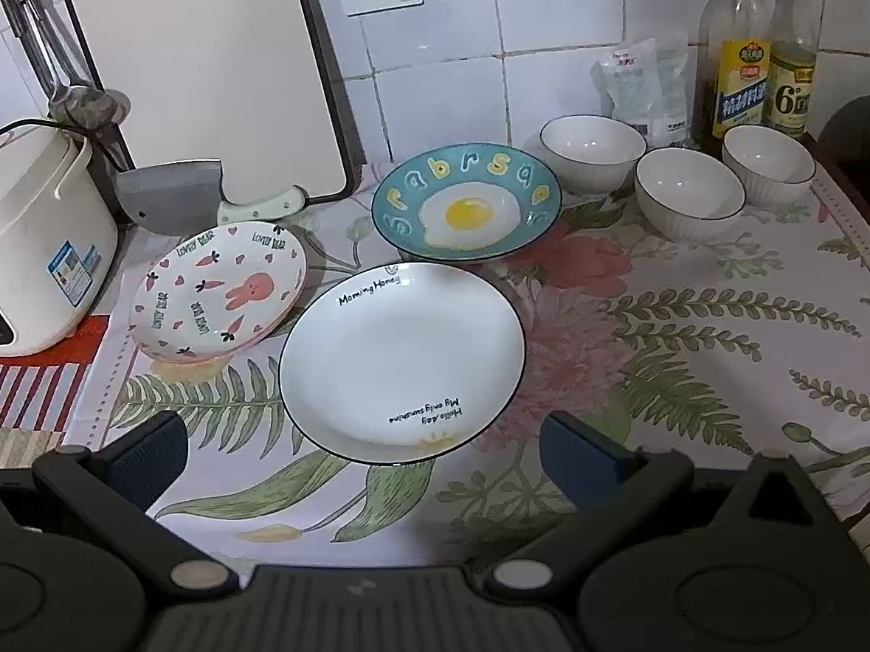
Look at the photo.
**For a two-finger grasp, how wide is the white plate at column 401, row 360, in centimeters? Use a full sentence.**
The estimated width of the white plate at column 401, row 360 is 20.8 cm.

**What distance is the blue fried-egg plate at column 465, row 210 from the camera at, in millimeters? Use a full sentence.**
The blue fried-egg plate at column 465, row 210 lies at roughly 602 mm from the camera.

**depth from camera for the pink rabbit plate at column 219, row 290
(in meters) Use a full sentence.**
The depth of the pink rabbit plate at column 219, row 290 is 0.602 m.

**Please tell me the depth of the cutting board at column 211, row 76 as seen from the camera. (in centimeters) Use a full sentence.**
Looking through the camera, the cutting board at column 211, row 76 is about 59.0 cm away.

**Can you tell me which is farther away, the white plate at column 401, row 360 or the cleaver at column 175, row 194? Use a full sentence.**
Of the pair the white plate at column 401, row 360 and the cleaver at column 175, row 194, the one farther out is the cleaver.

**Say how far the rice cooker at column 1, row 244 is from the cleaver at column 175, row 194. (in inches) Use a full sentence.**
As the crow flies, the rice cooker at column 1, row 244 to the cleaver at column 175, row 194 is 9.6 in.

